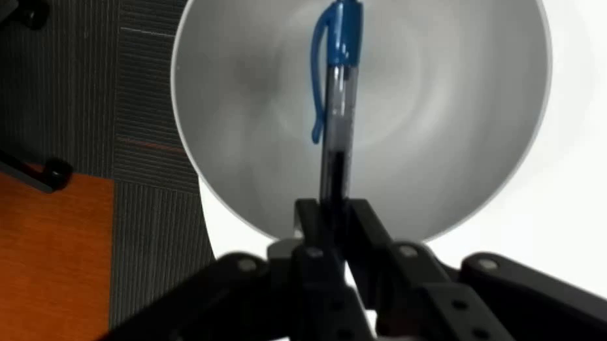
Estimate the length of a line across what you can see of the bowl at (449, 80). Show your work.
Real size ≈ 17.0 cm
Edge pixels: (171, 91), (548, 91)
Apparent size = 548 − 171 = 377 px
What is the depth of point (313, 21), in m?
0.27
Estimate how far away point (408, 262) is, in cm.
12.2
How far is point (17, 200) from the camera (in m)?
1.21
